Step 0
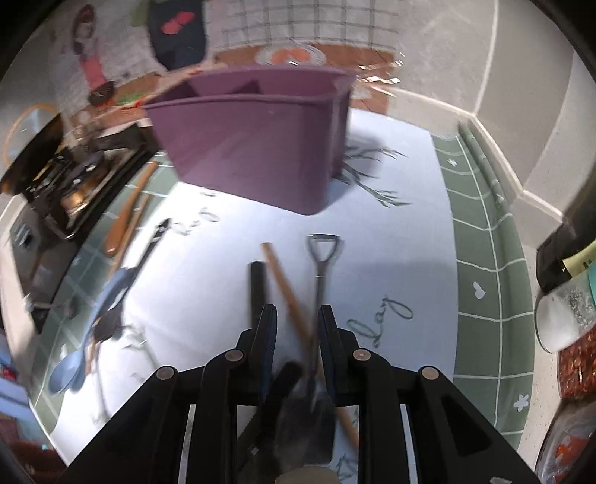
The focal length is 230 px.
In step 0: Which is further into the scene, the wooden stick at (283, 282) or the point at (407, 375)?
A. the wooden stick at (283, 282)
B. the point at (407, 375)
A
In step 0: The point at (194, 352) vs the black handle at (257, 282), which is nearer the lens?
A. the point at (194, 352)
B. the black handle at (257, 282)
A
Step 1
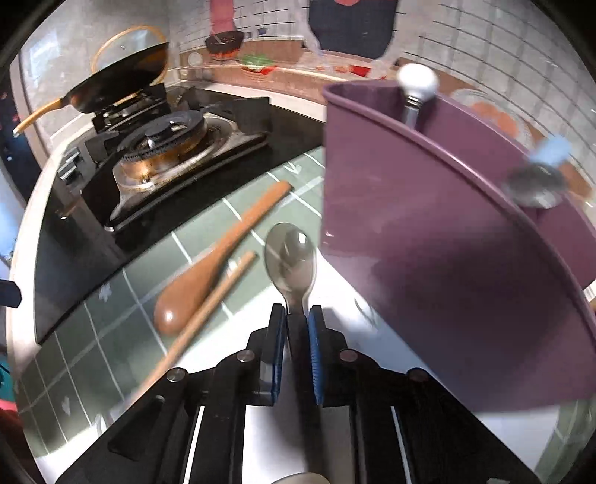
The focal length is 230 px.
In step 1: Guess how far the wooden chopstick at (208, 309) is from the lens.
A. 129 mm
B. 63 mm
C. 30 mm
A
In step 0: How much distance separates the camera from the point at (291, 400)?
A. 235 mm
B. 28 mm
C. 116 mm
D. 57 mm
C
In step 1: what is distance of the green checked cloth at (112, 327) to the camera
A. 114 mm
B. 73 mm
A
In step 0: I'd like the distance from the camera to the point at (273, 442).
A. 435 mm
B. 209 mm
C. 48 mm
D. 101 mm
D
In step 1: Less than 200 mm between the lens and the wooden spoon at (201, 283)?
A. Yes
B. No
A
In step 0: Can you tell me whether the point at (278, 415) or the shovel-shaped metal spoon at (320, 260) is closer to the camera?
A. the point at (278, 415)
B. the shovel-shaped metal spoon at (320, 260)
A
